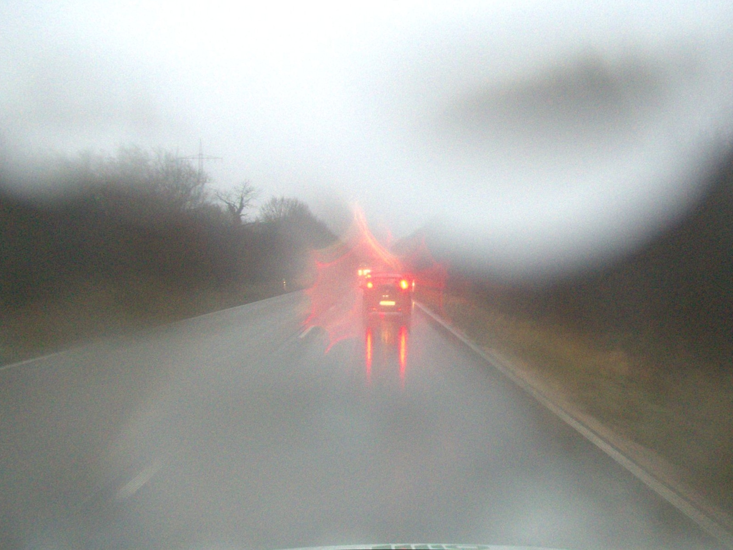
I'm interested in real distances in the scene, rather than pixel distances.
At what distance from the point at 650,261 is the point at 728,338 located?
4122mm

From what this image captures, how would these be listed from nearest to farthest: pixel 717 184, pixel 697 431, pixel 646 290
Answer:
pixel 697 431 < pixel 717 184 < pixel 646 290

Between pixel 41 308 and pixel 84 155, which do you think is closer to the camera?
pixel 41 308

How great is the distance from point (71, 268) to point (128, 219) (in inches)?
282

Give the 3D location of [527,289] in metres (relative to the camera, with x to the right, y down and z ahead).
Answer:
(7.06, 0.61, 32.12)

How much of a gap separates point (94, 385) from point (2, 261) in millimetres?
11824

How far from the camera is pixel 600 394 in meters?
9.15

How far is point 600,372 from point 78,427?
7579 mm

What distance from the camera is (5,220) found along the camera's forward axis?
20.2 meters

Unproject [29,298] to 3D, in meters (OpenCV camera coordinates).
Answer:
(-9.43, 0.63, 21.07)

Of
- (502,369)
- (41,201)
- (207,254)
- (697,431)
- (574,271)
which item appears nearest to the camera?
(697,431)

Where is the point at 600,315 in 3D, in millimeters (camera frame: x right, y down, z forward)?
(7449, 1223, 23310)

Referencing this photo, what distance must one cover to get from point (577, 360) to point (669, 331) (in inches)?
313

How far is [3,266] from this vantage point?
19731 mm

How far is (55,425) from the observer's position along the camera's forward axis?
742 cm

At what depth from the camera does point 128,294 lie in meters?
29.0

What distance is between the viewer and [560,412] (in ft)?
27.2

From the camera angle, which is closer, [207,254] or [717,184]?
[717,184]

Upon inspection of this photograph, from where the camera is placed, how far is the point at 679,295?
1786 centimetres

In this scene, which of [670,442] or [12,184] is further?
[12,184]

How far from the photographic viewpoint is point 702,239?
15.9 metres

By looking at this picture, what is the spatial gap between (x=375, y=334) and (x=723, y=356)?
12322mm

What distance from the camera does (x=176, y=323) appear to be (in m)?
21.2
